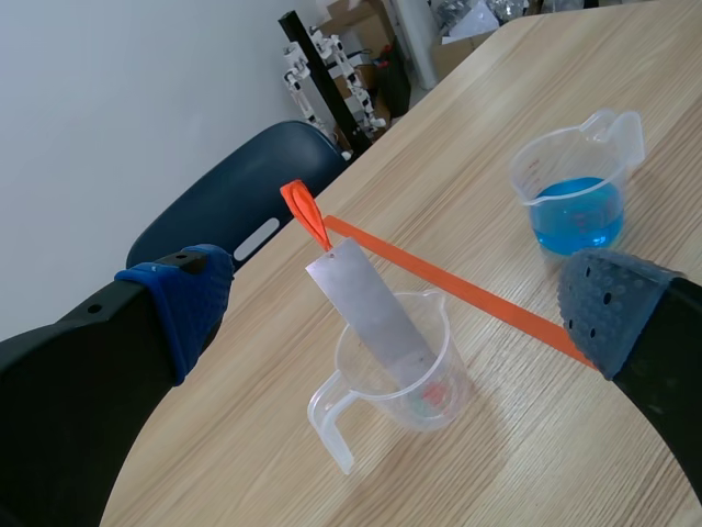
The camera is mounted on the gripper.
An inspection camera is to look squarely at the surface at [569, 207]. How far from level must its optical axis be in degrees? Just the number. 2
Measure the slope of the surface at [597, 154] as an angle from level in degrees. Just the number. 84
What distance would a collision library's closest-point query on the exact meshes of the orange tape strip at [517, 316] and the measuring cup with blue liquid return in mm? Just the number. 55
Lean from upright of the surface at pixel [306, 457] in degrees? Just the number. 90
